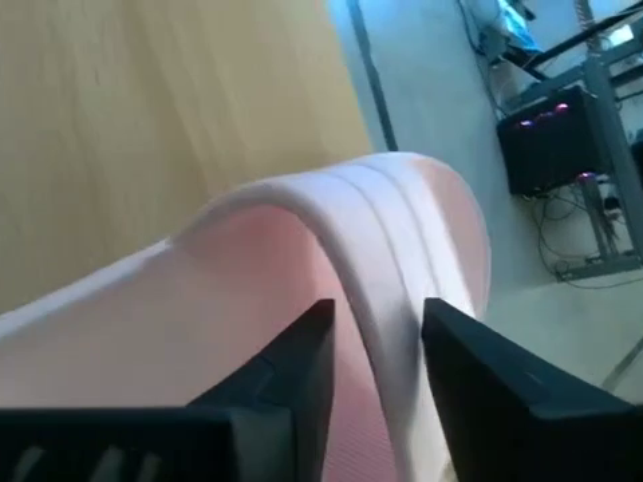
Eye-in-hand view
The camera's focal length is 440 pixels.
**Question:** What's the distance from my viewpoint to the point at (51, 169) in millimetres? Return JSON.
**Answer:** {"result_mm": 250}

**Question:** What's the distance from my viewpoint to the point at (204, 48) in millimetres? Return JSON.
**Answer:** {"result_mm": 331}

**Question:** What's the distance from my viewpoint to the point at (101, 64) in millimetres? Return JSON.
**Answer:** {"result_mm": 281}

